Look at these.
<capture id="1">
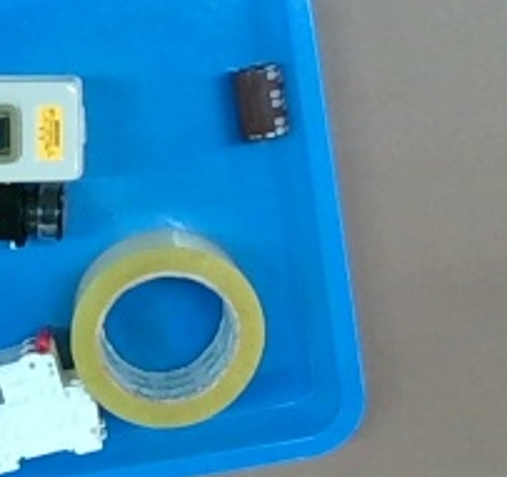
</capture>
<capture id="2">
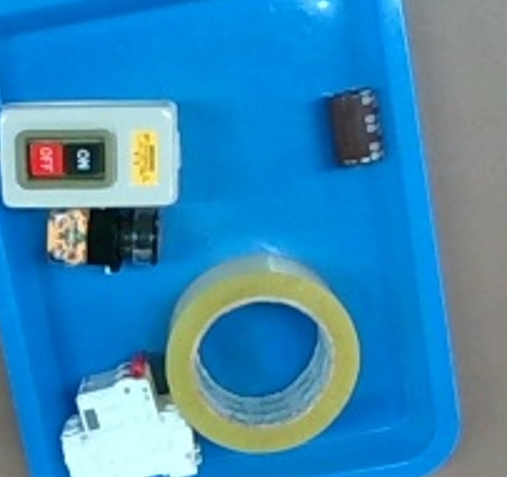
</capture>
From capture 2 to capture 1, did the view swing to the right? Yes
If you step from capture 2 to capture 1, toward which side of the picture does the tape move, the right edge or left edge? Left edge
